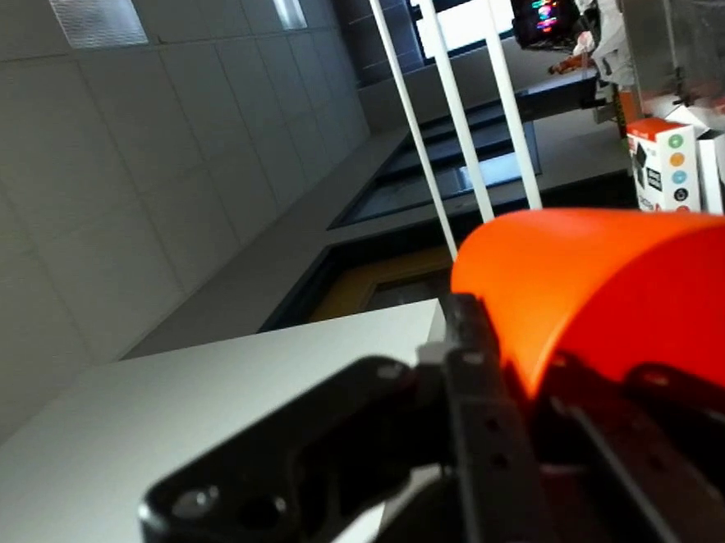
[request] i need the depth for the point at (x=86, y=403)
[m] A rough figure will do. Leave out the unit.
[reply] 1.2
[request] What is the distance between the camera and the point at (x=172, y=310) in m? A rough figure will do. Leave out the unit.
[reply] 2.4
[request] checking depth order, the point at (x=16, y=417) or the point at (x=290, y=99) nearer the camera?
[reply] point at (x=16, y=417)
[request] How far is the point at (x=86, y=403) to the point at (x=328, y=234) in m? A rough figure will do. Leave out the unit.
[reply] 2.0
